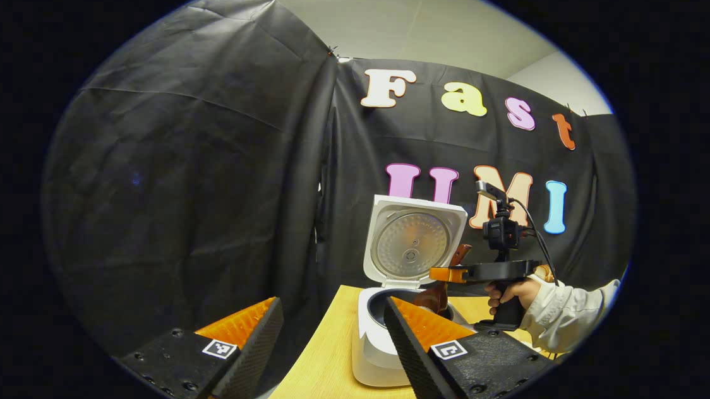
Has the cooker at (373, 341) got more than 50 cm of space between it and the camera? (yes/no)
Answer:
no
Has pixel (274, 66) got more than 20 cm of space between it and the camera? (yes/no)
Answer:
yes
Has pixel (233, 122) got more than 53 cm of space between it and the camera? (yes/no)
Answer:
no
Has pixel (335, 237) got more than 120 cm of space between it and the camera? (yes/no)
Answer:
no
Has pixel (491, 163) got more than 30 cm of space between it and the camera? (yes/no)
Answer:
yes
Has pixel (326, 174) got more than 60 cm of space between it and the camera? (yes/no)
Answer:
yes
